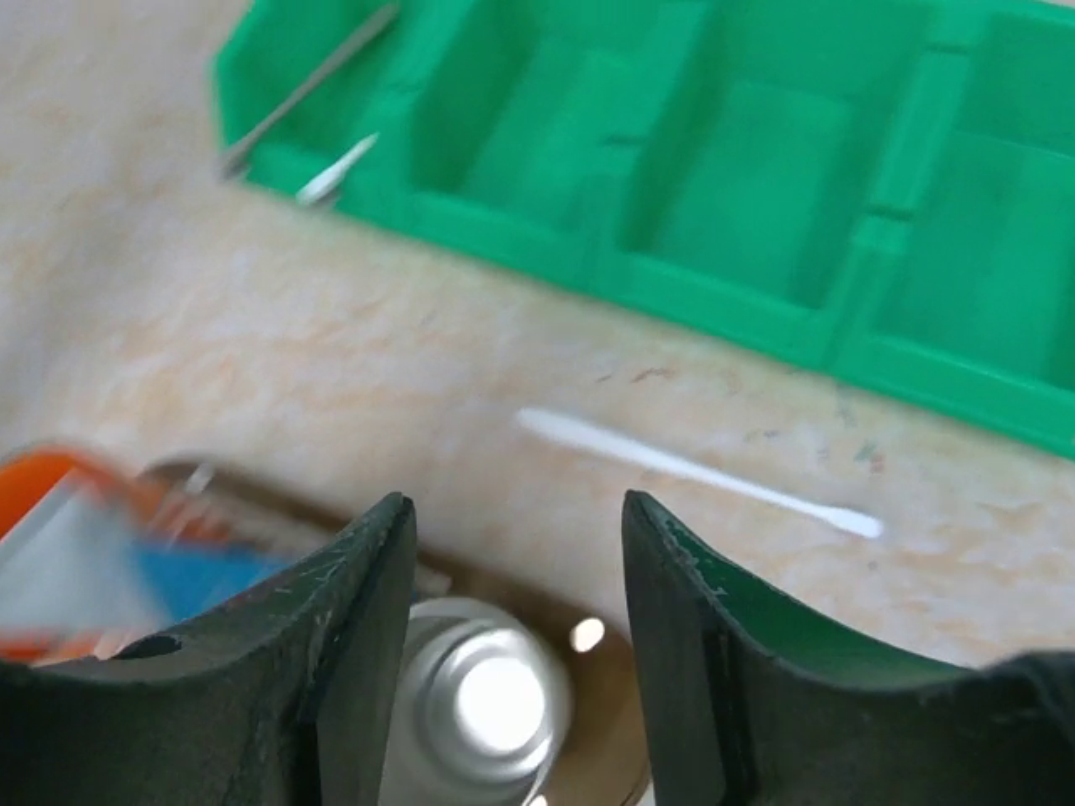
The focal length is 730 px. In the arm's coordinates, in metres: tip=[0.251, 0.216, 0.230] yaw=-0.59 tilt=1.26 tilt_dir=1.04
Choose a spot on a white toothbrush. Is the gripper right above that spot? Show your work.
White toothbrush: at (565, 429)
Going straight down, the gripper lands at: (605, 611)
Offset right in the image ≈ -0.019 m
Offset up in the image ≈ 0.095 m
Image right, in the arm's axes = (cos(yaw), sin(yaw)) = (cos(-0.59), sin(-0.59)) = (0.831, -0.556)
Image up, in the arm's axes = (-sin(yaw), cos(yaw)) = (0.556, 0.831)
Move = offset right · image right + offset up · image up = -0.019 · (0.831, -0.556) + 0.095 · (0.556, 0.831) = (0.037, 0.090) m
Target = tip + move = (0.251, 0.216) + (0.037, 0.090) = (0.288, 0.306) m
Distance to move = √(0.037² + 0.090²) = 0.097 m
Lined up (within 0.02 m)? 0.097 ≥ 0.02, so no
